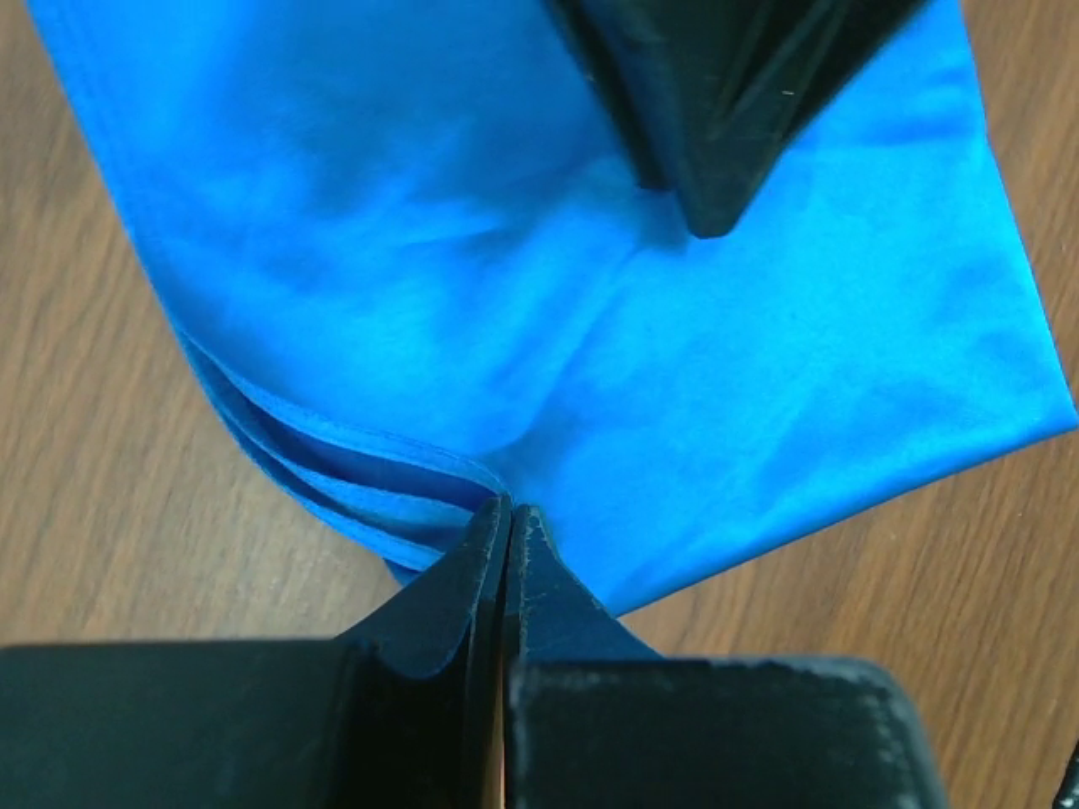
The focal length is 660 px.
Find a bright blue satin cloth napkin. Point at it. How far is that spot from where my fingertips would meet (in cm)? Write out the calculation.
Where the fingertips would meet: at (514, 518), depth ≈ 14.8 cm
Bright blue satin cloth napkin: at (432, 302), depth ≈ 18.7 cm
Forward = object depth − fingertip depth = 18.7 − 14.8 = 3.9 cm
Right of the fingertips ≈ -2.5 cm
Down from the fingertips ≈ -5.5 cm
Distance = √(forward² + right² + down²) = √(3.9² + (-2.5)² + (-5.5)²) = 7.2 cm
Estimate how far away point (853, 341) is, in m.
0.201
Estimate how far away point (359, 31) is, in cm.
18.0
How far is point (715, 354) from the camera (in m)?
0.197
